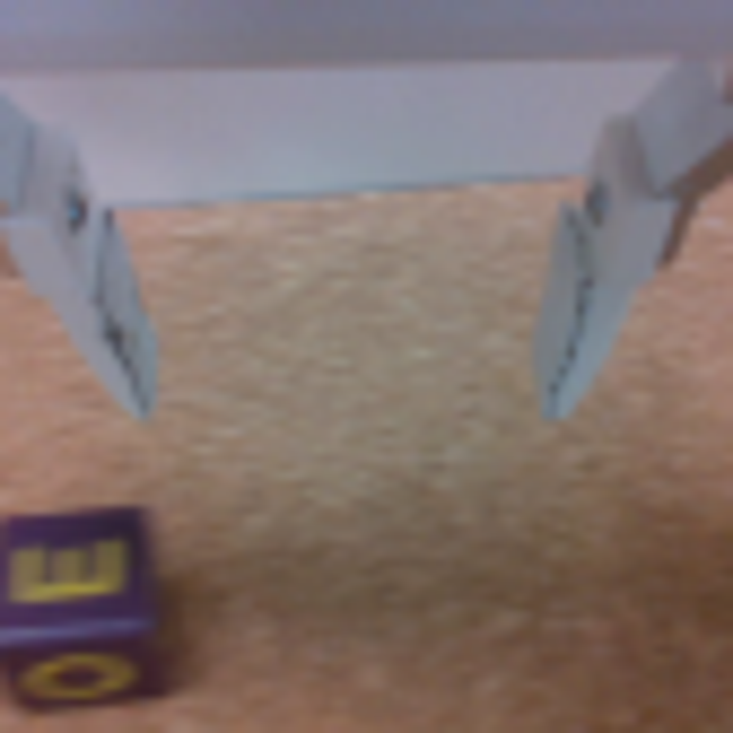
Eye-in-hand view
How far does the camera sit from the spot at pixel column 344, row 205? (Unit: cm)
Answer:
35.6
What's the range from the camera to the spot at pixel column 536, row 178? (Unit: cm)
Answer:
37.3
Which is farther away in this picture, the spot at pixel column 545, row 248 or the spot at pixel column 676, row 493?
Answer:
spot at pixel column 545, row 248
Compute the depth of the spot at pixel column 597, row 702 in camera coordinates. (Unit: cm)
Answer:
22.7
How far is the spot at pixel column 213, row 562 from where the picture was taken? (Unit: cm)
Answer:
24.8
